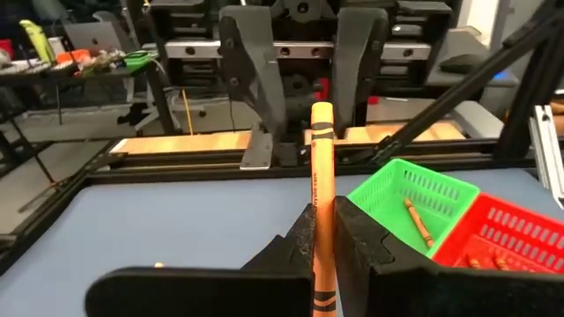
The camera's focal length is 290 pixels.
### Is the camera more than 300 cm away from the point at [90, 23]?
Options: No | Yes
No

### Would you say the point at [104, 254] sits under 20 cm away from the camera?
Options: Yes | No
No

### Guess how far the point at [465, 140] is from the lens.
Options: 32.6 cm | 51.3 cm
51.3 cm

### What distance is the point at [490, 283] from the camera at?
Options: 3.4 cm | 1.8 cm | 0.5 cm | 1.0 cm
3.4 cm

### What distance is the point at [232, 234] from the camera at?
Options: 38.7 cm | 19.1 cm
38.7 cm

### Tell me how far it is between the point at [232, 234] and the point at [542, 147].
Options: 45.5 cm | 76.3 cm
45.5 cm

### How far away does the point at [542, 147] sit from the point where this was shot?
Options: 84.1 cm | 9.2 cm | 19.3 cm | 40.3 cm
40.3 cm

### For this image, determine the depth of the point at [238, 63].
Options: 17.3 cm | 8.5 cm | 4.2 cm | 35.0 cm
17.3 cm

